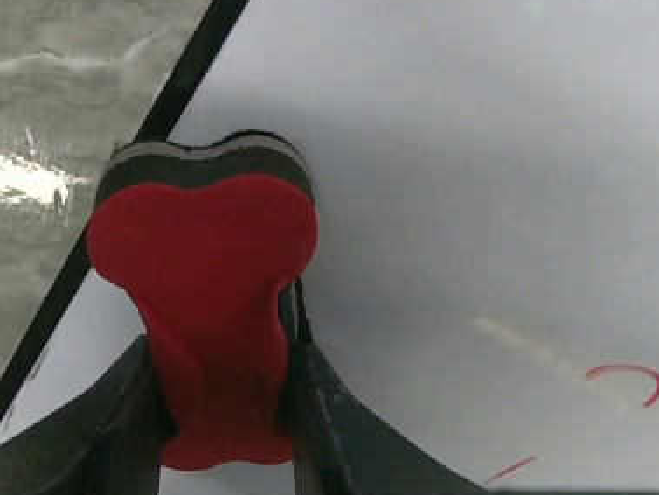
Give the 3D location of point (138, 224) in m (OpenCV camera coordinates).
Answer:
(-0.031, -0.004, 0.108)

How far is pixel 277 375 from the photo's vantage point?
0.128m

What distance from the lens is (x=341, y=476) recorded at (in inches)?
3.07

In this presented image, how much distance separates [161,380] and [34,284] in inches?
4.60

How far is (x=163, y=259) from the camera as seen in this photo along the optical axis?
0.111 meters

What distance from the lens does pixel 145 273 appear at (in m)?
0.113

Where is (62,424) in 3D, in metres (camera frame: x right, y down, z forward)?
(-0.037, 0.024, 0.091)

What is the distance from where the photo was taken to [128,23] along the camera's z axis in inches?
8.85

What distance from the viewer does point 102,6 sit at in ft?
0.728

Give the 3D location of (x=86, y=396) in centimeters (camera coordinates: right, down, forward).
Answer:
(-3.8, 2.3, 10.3)

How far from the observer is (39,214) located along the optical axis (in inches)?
8.61

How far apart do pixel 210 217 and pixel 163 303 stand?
0.019m

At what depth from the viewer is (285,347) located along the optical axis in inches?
5.05

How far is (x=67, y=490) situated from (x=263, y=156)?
0.062 metres

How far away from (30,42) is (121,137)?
0.136 feet

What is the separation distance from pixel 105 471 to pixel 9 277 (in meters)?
0.159

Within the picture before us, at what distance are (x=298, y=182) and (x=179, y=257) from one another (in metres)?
0.023

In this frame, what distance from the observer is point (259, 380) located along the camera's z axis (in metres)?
0.128
